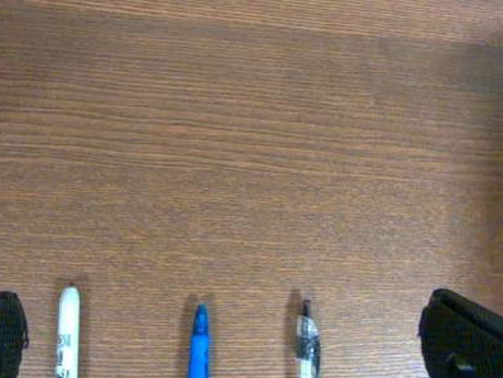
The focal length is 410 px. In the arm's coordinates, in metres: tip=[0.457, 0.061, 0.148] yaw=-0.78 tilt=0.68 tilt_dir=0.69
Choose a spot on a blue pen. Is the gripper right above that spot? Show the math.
Blue pen: at (199, 344)
Spot straight below the gripper: (205, 280)
Offset right in the image: about -0.003 m
Offset up in the image: about -0.035 m
Image right, in the arm's axes = (cos(yaw), sin(yaw)) = (cos(-0.78), sin(-0.78)) = (0.711, -0.703)
Image up, in the arm's axes = (-sin(yaw), cos(yaw)) = (0.703, 0.711)
Move = offset right * image right + offset up * image up = -0.003 * (0.711, -0.703) + (-0.035) * (0.703, 0.711) = (-0.027, -0.023) m
New position = tip + move = (0.457, 0.061) + (-0.027, -0.023) = (0.430, 0.038) m
Distance to move = sqrt((-0.027)^2 + (-0.023)^2) = 0.035 m
Lined up (within 0.02 m)? 0.035 >= 0.02, so no
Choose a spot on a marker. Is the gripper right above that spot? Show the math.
Marker: at (70, 297)
Spot straight below the gripper: (205, 280)
Offset right in the image: about -0.077 m
Offset up in the image: about -0.010 m
Image right, in the arm's axes = (cos(yaw), sin(yaw)) = (cos(-0.78), sin(-0.78)) = (0.711, -0.703)
Image up, in the arm's axes = (-sin(yaw), cos(yaw)) = (0.703, 0.711)
Move = offset right * image right + offset up * image up = -0.077 * (0.711, -0.703) + (-0.010) * (0.703, 0.711) = (-0.062, 0.047) m
New position = tip + move = (0.457, 0.061) + (-0.062, 0.047) = (0.395, 0.108) m
Distance to move = sqrt((-0.062)^2 + 0.047^2) = 0.078 m
Lined up (within 0.02 m)? 0.078 >= 0.02, so no
